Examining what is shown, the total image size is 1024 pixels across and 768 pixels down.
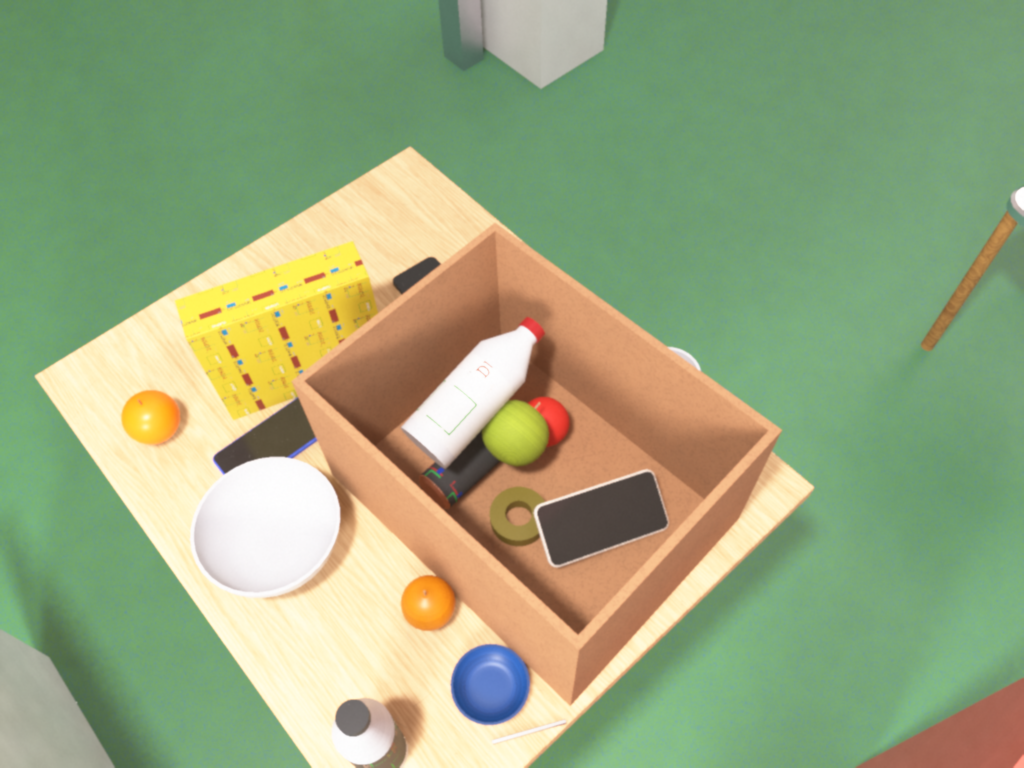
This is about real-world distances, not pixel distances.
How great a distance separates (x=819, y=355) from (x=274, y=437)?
1313mm

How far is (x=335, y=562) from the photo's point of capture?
3.439 ft

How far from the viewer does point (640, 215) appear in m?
2.216

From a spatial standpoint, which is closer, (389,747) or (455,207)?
(389,747)

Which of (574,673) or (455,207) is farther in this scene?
(455,207)

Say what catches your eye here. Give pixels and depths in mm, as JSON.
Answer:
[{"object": "phone", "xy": [601, 518], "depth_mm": 1035}]

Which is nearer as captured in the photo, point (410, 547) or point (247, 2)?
point (410, 547)

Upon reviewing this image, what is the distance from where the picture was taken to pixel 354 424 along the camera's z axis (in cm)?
105.5

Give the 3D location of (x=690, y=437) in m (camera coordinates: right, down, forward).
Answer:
(0.201, 0.060, 1.004)

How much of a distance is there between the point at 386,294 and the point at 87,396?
418 millimetres

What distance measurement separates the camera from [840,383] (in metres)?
1.945

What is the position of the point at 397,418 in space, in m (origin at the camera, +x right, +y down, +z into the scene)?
(-0.145, 0.044, 1.126)

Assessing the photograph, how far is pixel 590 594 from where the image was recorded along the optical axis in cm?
101.8

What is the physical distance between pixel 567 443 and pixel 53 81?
2.182 meters

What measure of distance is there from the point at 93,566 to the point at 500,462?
1.073m

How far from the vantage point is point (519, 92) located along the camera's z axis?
2465 mm

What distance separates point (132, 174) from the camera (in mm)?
2330

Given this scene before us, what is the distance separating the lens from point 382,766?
2.828ft
